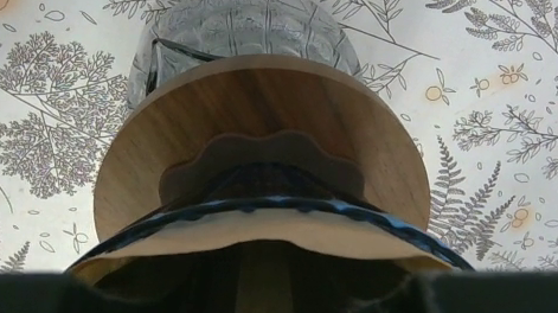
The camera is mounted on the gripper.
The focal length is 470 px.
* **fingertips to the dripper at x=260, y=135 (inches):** 1.4
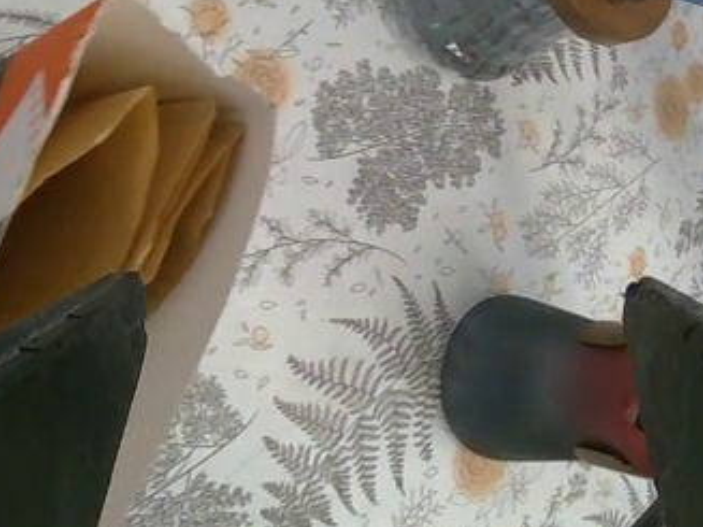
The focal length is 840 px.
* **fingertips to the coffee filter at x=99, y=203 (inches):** 5.0
